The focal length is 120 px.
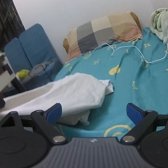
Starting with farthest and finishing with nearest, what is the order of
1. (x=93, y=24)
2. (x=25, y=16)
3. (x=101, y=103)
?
1. (x=25, y=16)
2. (x=93, y=24)
3. (x=101, y=103)

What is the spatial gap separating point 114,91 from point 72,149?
1.297 feet

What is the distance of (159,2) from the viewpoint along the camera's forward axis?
2.638 ft

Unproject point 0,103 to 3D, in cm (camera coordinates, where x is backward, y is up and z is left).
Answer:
(-20.1, -4.2, 17.4)

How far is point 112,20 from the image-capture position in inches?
38.86

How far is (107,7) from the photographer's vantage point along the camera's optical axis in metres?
1.091

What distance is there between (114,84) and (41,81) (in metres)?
0.884

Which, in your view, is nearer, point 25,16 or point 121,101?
point 121,101

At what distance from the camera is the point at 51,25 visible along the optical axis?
1287 millimetres

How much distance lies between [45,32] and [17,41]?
0.392 meters

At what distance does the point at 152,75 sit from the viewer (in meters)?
0.425

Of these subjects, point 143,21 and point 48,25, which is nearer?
point 143,21

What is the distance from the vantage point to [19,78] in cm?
126.4

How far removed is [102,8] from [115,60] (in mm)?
825

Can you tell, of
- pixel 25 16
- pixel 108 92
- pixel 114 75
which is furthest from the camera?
pixel 25 16

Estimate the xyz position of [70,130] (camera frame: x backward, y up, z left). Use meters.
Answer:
(-0.333, -0.136, 0.040)

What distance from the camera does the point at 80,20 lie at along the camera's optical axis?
1210 millimetres

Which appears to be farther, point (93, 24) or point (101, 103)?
point (93, 24)

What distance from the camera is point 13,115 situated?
0.082 meters

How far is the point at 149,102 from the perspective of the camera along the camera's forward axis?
31.7 centimetres

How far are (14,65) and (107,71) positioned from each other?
1422 millimetres

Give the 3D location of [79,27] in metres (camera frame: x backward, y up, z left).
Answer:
(-1.116, 0.568, 0.053)

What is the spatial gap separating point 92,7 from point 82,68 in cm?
82.7
